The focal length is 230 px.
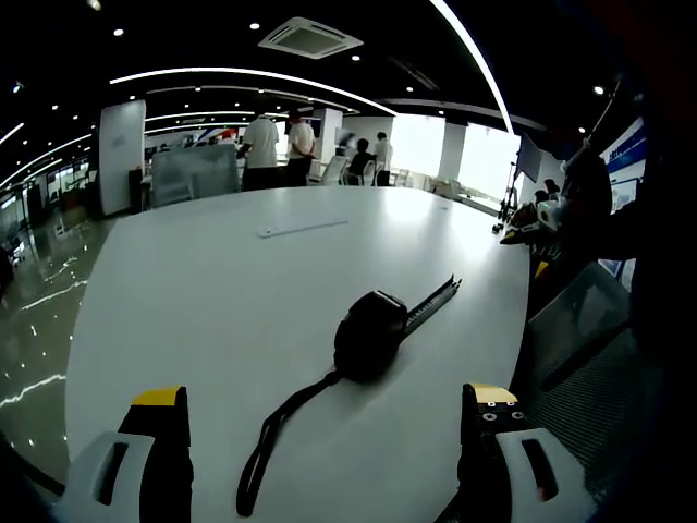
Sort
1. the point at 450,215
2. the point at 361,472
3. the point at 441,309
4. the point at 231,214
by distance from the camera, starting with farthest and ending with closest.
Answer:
the point at 450,215 → the point at 231,214 → the point at 441,309 → the point at 361,472

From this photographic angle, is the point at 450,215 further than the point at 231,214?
Yes

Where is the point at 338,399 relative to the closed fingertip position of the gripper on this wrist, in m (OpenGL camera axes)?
(-0.003, -0.068, -0.096)

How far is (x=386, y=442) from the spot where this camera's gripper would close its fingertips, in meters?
0.120

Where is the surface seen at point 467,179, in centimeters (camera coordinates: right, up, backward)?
(337.6, 250.7, -494.8)

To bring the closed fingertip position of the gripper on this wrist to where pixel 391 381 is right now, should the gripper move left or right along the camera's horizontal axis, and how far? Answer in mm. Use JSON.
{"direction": "right", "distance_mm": 56}

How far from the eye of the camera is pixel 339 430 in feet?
0.593

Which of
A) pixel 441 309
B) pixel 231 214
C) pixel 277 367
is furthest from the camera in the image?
pixel 231 214

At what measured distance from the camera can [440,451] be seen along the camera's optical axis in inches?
6.29

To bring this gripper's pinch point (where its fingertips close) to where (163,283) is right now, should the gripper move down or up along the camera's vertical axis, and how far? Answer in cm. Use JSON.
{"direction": "up", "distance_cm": 4.4}

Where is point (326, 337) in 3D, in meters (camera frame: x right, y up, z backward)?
(-0.015, -0.078, -0.286)

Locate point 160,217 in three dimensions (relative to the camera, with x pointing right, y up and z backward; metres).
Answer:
(-0.643, 0.211, -0.638)

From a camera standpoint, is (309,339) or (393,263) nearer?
(309,339)

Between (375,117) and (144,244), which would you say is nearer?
(144,244)

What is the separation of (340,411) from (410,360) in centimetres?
11.2

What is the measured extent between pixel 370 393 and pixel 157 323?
30.1cm

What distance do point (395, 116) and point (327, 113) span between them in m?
2.123

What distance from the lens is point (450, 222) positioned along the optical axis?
2.960ft

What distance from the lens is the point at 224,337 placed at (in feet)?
0.854

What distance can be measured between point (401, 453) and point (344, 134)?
6.929m

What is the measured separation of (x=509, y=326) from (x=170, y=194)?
133.9cm

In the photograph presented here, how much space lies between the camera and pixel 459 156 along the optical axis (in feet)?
16.271

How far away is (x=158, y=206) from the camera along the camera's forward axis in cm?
83.9

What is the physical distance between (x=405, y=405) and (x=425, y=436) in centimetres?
4.2

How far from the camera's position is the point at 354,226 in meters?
0.679

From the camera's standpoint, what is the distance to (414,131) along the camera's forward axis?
220.41 inches

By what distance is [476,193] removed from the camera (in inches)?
185.49
